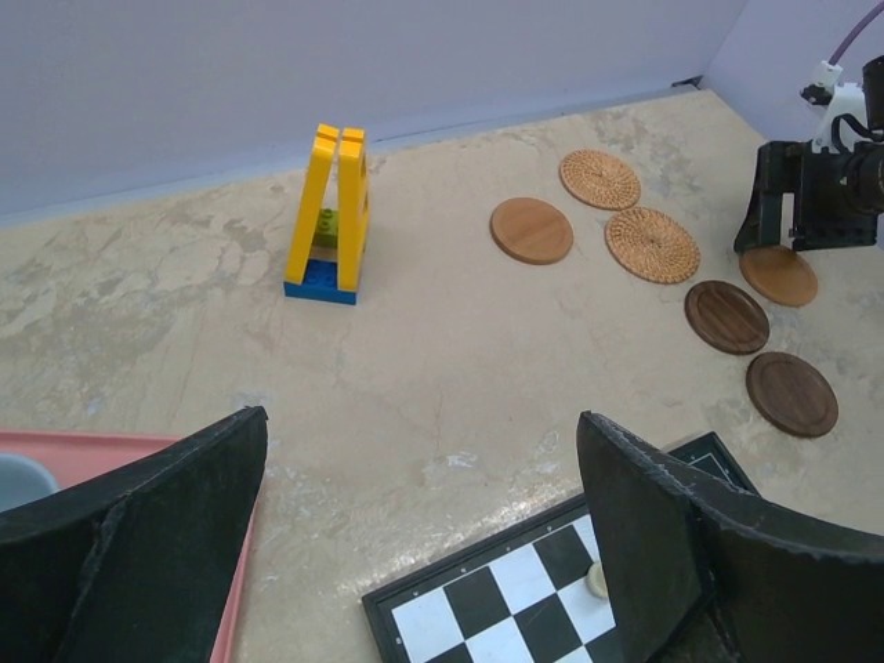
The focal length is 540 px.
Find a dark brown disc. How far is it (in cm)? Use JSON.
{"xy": [793, 397], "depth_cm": 51.0}
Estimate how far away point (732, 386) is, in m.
0.51
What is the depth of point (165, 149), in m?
0.53
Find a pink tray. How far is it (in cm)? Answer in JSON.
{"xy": [75, 456], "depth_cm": 38.1}
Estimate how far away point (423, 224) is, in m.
0.56
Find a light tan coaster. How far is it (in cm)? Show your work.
Position in the image: (652, 247)
Endpoints: (619, 214), (684, 279)
Span in pixels = sqrt((684 - 619)^2 + (279 - 214)^2) = 92 px
True span ≈ 10.4 cm
Depth = focal length * true span / span in pixels = 540 * 10.4 / 92 = 61.0 cm
